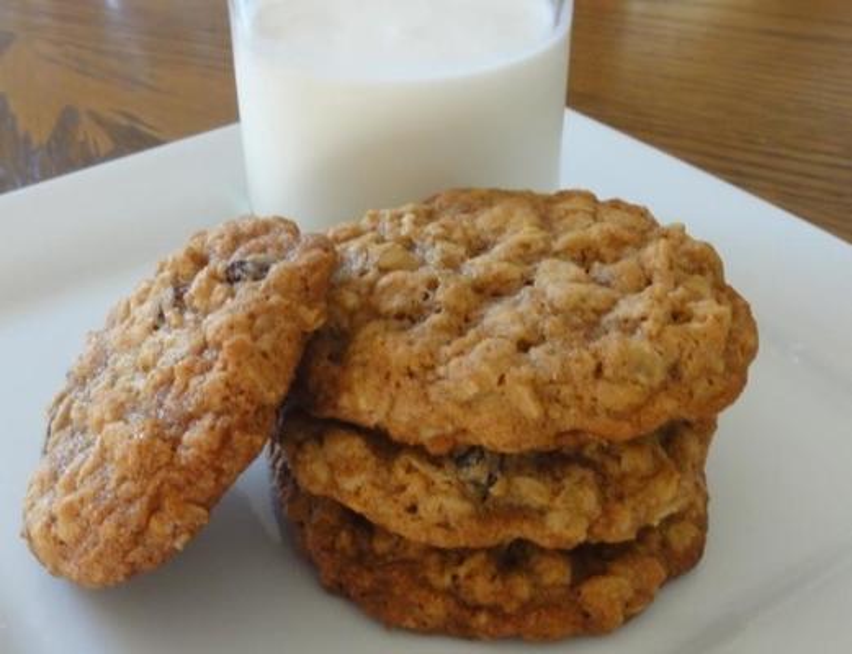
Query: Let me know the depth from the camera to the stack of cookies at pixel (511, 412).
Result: 12.3 inches
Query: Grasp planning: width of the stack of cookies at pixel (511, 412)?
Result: 3.4 inches
